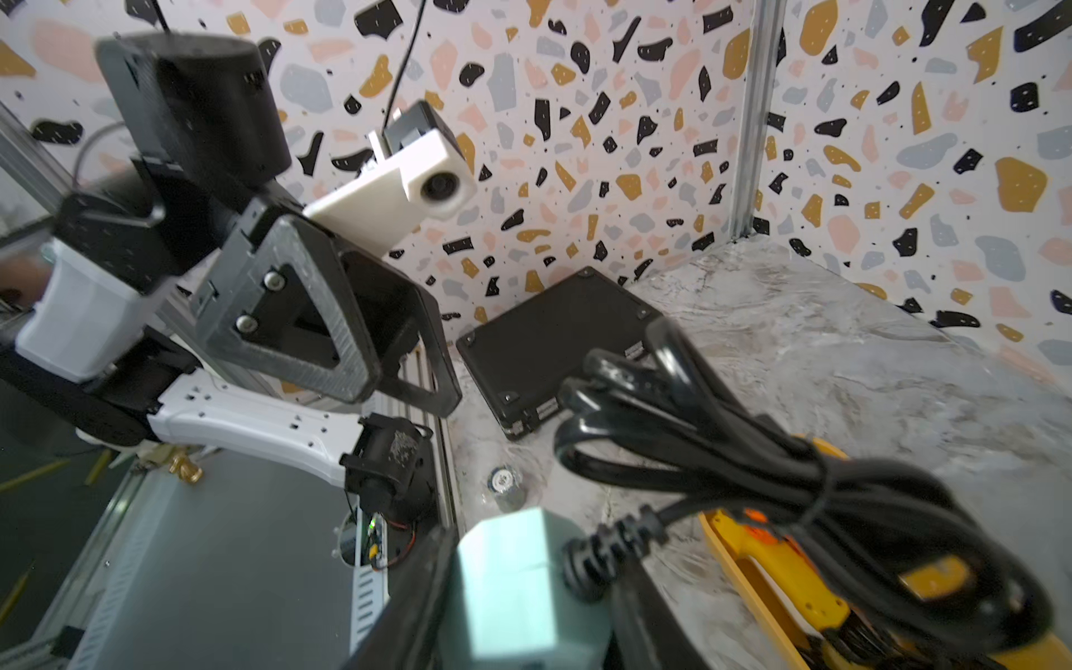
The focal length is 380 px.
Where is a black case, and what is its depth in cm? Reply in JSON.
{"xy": [526, 350], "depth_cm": 59.3}
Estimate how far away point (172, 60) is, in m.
0.168
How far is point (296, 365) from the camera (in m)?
0.155
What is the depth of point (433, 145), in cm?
18.4
